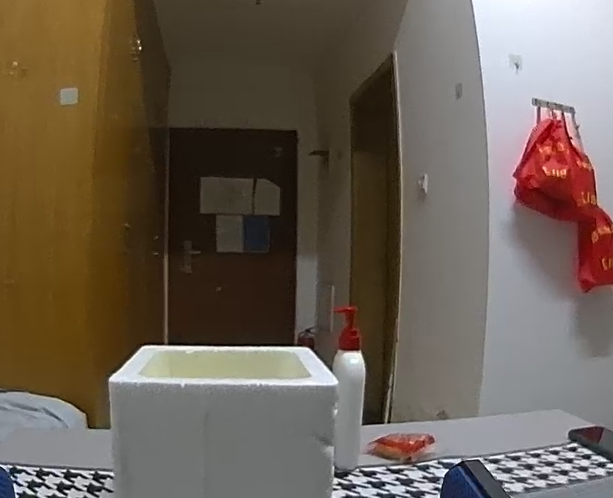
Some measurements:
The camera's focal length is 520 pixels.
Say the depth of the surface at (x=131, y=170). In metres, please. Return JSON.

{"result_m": 2.316}

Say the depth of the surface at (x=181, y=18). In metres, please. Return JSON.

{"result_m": 3.172}

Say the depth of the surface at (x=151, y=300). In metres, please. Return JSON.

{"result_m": 3.121}

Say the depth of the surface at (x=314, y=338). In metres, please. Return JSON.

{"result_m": 4.151}

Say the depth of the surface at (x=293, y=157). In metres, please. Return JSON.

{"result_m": 4.241}

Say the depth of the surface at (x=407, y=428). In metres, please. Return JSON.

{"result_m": 0.773}

